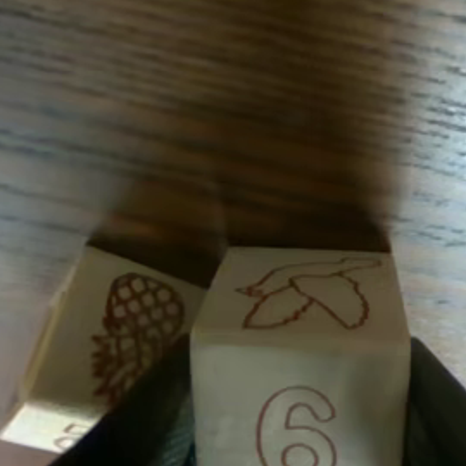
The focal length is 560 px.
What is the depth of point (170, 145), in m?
0.085
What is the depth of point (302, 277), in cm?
9.4
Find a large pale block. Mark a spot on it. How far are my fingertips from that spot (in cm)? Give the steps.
Where the fingertips would meet: pixel (294, 364), depth ~ 9.5 cm
Large pale block: pixel (302, 342), depth ~ 7.9 cm
Forward = object depth - fingertip depth = 7.9 - 9.5 = -1.6 cm
Right of the fingertips ~ 0.1 cm
Down from the fingertips ~ -0.9 cm
Straight-line distance = sqrt(forward**2 + right**2 + down**2) = sqrt((-1.6)**2 + 0.1**2 + (-0.9)**2) = 1.8 cm
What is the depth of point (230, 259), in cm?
9.9
